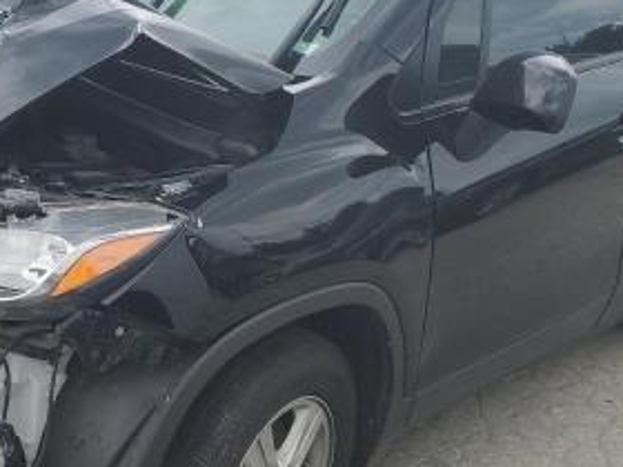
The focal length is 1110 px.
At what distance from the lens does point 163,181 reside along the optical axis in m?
2.44

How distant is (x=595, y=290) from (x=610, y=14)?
93 cm

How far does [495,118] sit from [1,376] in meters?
1.47

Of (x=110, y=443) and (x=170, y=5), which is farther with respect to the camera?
(x=170, y=5)

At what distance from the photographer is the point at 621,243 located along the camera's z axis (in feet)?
12.9

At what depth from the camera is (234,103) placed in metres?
2.44

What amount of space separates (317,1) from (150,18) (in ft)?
2.38

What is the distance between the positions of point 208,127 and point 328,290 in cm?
49

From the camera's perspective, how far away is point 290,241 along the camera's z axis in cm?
251

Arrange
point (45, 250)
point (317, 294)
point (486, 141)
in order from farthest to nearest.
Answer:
point (486, 141) → point (317, 294) → point (45, 250)

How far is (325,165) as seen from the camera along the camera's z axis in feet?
8.68

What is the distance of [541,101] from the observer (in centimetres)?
291

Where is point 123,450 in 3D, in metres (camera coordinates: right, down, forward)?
(-0.39, 0.45, 2.26)

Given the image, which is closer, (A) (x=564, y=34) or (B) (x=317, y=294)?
(B) (x=317, y=294)

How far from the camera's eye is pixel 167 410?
230cm

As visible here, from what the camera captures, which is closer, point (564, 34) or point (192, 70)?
point (192, 70)

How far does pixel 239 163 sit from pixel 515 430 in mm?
2114

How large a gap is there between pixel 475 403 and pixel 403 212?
1689 millimetres

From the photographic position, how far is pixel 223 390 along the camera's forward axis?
2.54 m

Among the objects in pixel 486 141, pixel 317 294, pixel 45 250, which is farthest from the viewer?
pixel 486 141

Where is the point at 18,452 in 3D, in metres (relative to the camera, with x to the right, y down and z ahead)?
(-0.62, 0.46, 2.29)

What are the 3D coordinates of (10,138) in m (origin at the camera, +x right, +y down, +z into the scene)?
(-0.65, -0.20, 2.34)

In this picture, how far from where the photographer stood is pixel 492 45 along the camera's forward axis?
317 centimetres
